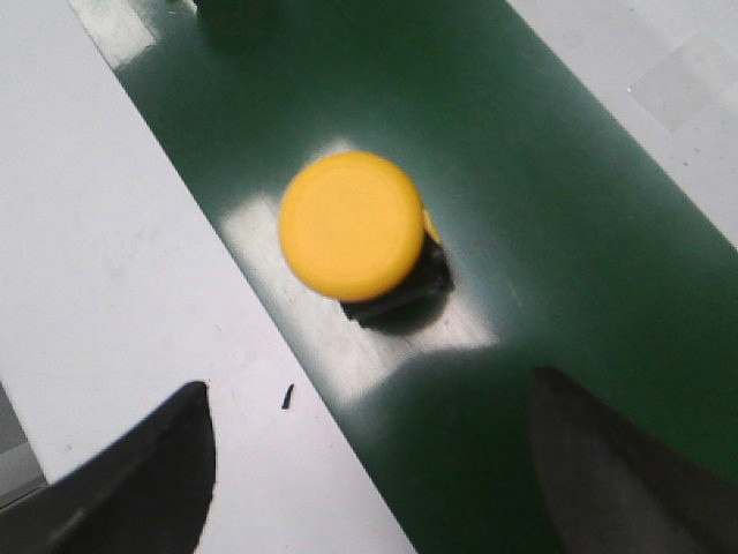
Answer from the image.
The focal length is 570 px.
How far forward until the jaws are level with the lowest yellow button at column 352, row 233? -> approx. 0.011 meters
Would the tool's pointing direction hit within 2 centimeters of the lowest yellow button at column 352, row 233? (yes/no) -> no
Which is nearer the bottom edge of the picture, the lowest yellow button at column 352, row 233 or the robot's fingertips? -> the robot's fingertips
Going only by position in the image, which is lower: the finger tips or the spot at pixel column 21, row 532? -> the spot at pixel column 21, row 532
